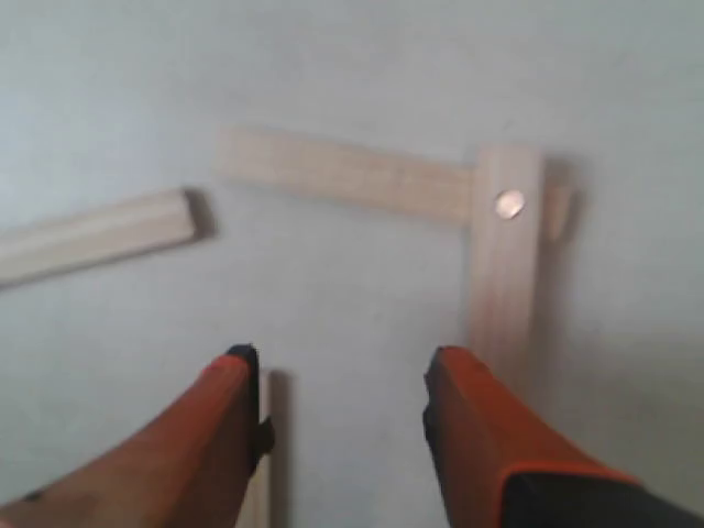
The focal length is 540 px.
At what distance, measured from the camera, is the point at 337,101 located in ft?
0.580

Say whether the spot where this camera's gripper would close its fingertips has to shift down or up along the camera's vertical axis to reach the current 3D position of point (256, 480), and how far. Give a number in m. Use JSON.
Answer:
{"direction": "down", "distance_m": 0.048}

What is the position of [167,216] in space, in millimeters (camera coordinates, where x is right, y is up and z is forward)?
(-60, 8, 178)

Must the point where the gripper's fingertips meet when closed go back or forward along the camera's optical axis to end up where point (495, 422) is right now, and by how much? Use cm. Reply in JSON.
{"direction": "back", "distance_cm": 3.5}

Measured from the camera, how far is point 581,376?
0.555 ft

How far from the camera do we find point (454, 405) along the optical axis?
0.099m

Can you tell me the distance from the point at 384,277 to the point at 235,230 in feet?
0.171

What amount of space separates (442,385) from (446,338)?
0.223 feet

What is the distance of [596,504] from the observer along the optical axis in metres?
0.064

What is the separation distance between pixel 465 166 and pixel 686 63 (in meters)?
0.072

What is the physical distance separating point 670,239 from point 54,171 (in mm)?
201

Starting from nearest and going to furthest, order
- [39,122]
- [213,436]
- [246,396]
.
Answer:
[213,436], [246,396], [39,122]

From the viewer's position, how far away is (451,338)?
174 mm

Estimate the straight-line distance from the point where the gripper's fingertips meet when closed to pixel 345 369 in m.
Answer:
0.059

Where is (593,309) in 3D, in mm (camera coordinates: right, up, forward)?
(75, -21, 168)

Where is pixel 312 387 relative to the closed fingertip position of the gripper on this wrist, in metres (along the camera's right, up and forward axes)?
(-0.012, -0.016, 0.060)

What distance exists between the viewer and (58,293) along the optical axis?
0.189 meters

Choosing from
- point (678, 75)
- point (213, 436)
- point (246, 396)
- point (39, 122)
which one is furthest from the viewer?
point (39, 122)

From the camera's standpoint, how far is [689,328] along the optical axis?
16.5 cm

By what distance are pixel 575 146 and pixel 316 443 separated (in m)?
0.126

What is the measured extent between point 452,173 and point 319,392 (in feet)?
0.273

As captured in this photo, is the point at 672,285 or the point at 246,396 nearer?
the point at 246,396

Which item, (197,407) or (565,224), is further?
(565,224)

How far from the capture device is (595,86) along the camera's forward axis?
0.168 meters

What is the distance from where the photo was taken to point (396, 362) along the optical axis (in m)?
0.176

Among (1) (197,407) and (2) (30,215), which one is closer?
(1) (197,407)

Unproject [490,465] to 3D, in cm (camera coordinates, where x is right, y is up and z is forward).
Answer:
(2.1, -3.3, 8.0)
